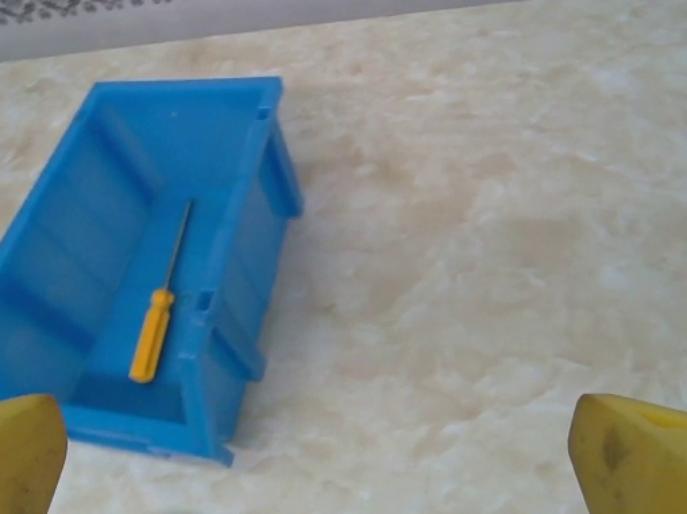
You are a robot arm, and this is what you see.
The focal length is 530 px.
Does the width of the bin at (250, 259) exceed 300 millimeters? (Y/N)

N.

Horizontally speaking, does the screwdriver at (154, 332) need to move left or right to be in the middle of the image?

Right.

